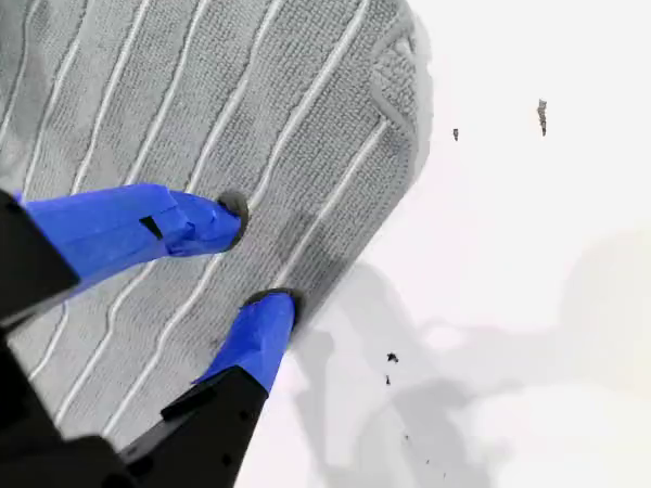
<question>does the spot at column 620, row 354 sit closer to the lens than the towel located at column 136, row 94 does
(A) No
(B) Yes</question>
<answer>(B)</answer>
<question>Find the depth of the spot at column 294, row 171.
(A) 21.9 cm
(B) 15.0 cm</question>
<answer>(B)</answer>
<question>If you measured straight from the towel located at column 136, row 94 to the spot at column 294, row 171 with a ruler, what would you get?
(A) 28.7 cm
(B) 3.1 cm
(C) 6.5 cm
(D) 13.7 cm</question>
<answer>(C)</answer>
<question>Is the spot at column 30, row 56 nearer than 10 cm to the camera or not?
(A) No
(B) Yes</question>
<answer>(A)</answer>
